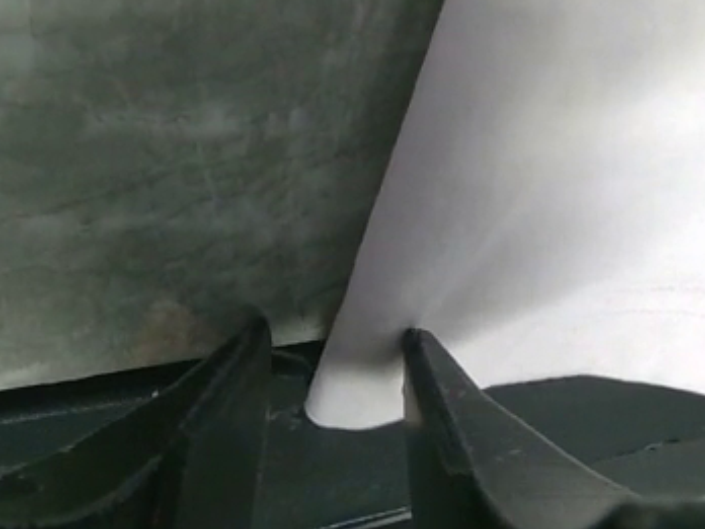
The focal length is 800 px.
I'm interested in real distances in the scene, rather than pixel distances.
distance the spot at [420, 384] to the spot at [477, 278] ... 1.5 inches
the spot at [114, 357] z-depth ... 5.6 inches
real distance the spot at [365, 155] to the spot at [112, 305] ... 1.9 inches
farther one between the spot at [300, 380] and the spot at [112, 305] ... the spot at [300, 380]
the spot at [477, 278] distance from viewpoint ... 5.8 inches
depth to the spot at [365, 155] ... 5.0 inches
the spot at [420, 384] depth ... 4.6 inches
